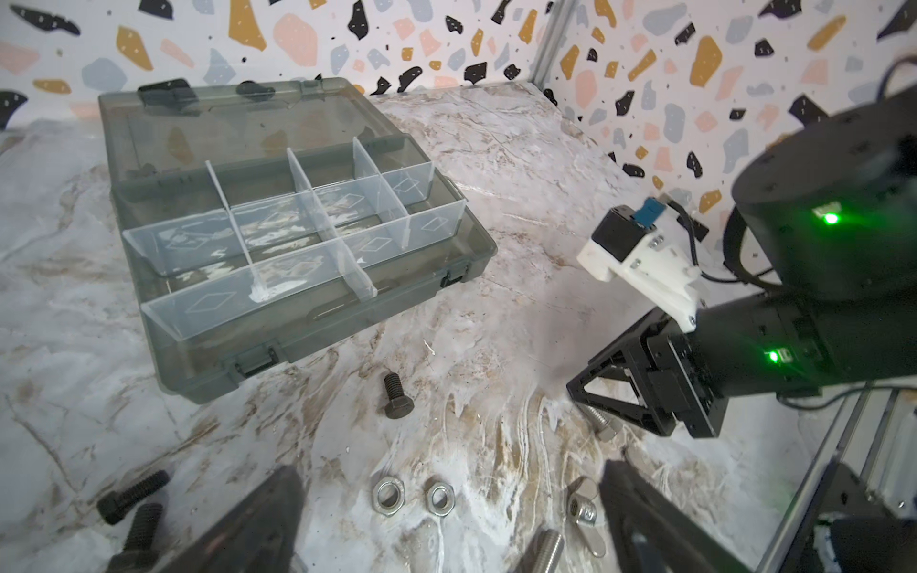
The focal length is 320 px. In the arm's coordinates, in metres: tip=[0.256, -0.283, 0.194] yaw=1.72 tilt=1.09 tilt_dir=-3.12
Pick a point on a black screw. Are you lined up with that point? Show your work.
Black screw: pixel (396, 397)
Going straight down, the gripper lands at: (394, 512)
Offset right in the image ≈ -0.007 m
Offset up in the image ≈ 0.078 m
Image right, in the arm's axes = (cos(yaw), sin(yaw)) = (cos(1.72), sin(1.72)) = (-0.149, 0.989)
Image up, in the arm's axes = (-sin(yaw), cos(yaw)) = (-0.989, -0.149)
Move = offset right · image right + offset up · image up = -0.007 · (-0.149, 0.989) + 0.078 · (-0.989, -0.149) = (-0.076, -0.019) m
Goal = tip + move = (0.256, -0.283) + (-0.076, -0.019) = (0.180, -0.302) m
Length of the move = √((-0.076)² + (-0.019)²) = 0.078 m
Lined up (within 0.02 m)? 0.078 ≥ 0.02, so no
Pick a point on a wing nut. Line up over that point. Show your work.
Wing nut: pixel (582, 506)
Going straight down, the gripper lands at: (394, 512)
Offset right in the image ≈ 0.152 m
Offset up in the image ≈ 0.004 m
Image right, in the arm's axes = (cos(yaw), sin(yaw)) = (cos(1.72), sin(1.72)) = (-0.149, 0.989)
Image up, in the arm's axes = (-sin(yaw), cos(yaw)) = (-0.989, -0.149)
Move = offset right · image right + offset up · image up = 0.152 · (-0.149, 0.989) + 0.004 · (-0.989, -0.149) = (-0.027, 0.150) m
Goal = tip + move = (0.256, -0.283) + (-0.027, 0.150) = (0.229, -0.133) m
Length of the move = √((-0.027)² + 0.150²) = 0.152 m
Lined up to begin with (within 0.02 m)? 0.152 ≥ 0.02, so no
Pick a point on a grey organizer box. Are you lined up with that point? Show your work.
Grey organizer box: pixel (317, 342)
Going straight down, the gripper lands at: (394, 512)
Offset right in the image ≈ -0.078 m
Offset up in the image ≈ 0.114 m
Image right, in the arm's axes = (cos(yaw), sin(yaw)) = (cos(1.72), sin(1.72)) = (-0.149, 0.989)
Image up, in the arm's axes = (-sin(yaw), cos(yaw)) = (-0.989, -0.149)
Move = offset right · image right + offset up · image up = -0.078 · (-0.149, 0.989) + 0.114 · (-0.989, -0.149) = (-0.101, -0.094) m
Goal = tip + move = (0.256, -0.283) + (-0.101, -0.094) = (0.155, -0.377) m
Length of the move = √((-0.101)² + (-0.094)²) = 0.138 m
Lined up (within 0.02 m)? 0.138 ≥ 0.02, so no
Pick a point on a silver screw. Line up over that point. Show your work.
Silver screw: pixel (546, 550)
Going straight down, the gripper lands at: (394, 512)
Offset right in the image ≈ 0.117 m
Offset up in the image ≈ -0.023 m
Image right, in the arm's axes = (cos(yaw), sin(yaw)) = (cos(1.72), sin(1.72)) = (-0.149, 0.989)
Image up, in the arm's axes = (-sin(yaw), cos(yaw)) = (-0.989, -0.149)
Move = offset right · image right + offset up · image up = 0.117 · (-0.149, 0.989) + (-0.023) · (-0.989, -0.149) = (0.005, 0.119) m
Goal = tip + move = (0.256, -0.283) + (0.005, 0.119) = (0.261, -0.164) m
Length of the move = √(0.005² + 0.119²) = 0.119 m
Lined up to begin with (within 0.02 m)? 0.119 ≥ 0.02, so no
